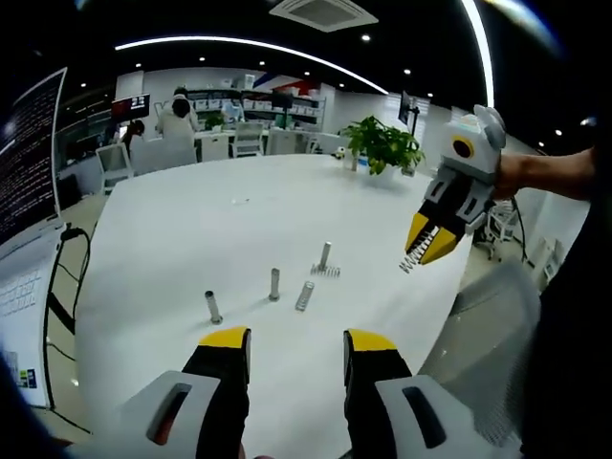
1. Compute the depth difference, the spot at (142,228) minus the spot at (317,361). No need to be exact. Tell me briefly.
Looks like 18 cm.
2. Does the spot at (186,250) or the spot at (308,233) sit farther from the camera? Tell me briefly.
The spot at (308,233) is deeper.
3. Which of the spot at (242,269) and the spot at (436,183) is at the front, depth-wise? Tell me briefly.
The nearer one is the spot at (436,183).
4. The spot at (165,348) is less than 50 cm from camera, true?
Yes
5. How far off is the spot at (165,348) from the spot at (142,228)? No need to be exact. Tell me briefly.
I get 35 cm.
